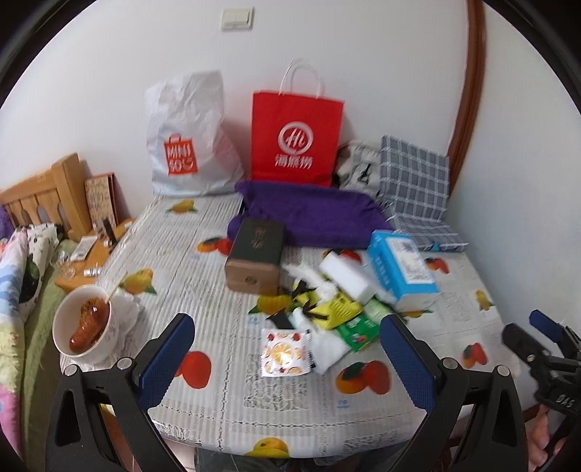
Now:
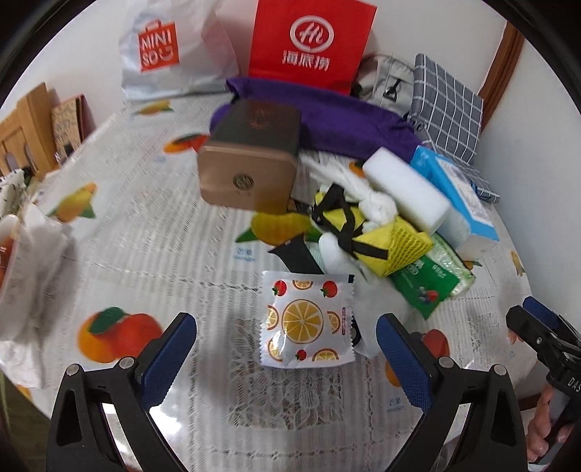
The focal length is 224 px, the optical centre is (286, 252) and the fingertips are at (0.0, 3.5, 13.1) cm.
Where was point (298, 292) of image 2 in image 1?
[280, 339]
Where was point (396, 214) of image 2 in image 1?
[335, 294]
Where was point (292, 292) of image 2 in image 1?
[277, 339]
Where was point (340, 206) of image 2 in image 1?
[305, 291]
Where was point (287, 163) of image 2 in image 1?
[274, 271]
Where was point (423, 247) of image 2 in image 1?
[352, 311]
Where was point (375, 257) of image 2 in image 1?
[322, 319]
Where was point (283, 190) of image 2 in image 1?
[273, 283]
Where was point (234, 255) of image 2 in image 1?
[248, 320]
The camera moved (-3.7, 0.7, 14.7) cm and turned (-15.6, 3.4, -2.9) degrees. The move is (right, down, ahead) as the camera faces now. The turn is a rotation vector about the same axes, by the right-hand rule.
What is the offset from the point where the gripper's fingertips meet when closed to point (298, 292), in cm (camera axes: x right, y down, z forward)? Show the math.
In image 1: (280, 339)
Lens distortion: too large to triangulate
Depth by eye ≈ 14.4 cm
Right of the camera = (x - centre x) · depth / focal length = (298 - 286) · 14.4 / 224 = 0.8 cm
Down from the camera = (y - centre y) · depth / focal length = (292 - 252) · 14.4 / 224 = 2.6 cm
From the fingertips = (right, down, depth) - fingertips = (0.8, 2.6, 14.4) - (0.0, 3.5, 13.1) = (0.8, -0.9, 1.3) cm
Would closing now pinch that exact spot? no
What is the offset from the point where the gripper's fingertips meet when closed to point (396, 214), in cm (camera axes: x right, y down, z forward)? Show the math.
In image 1: (335, 294)
Lens distortion: too large to triangulate
Depth by eye ≈ 15.9 cm
Right of the camera ≈ 8.6 cm
Down from the camera ≈ -3.0 cm
From the fingertips = (right, down, depth) - fingertips = (8.6, -3.0, 15.9) - (0.0, 3.5, 13.1) = (8.6, -6.5, 2.8) cm
Would closing now pinch that exact spot? no
